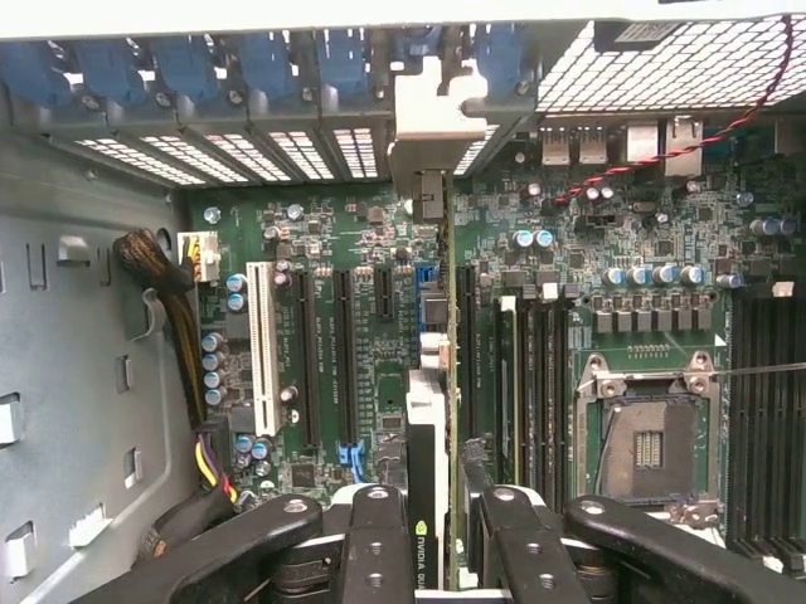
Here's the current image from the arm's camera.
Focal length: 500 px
1. I'm curious how wide the bare CPU socket is.
7.7 cm
